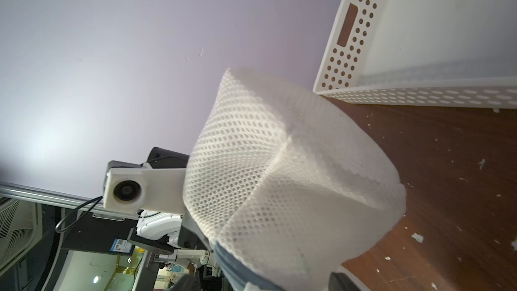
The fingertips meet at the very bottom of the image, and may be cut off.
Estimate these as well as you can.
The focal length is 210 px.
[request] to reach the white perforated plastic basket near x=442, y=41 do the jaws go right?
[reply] Yep.
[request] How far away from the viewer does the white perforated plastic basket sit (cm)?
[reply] Roughly 26.5 cm.
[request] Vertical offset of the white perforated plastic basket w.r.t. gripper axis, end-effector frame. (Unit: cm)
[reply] 10.2 cm up.
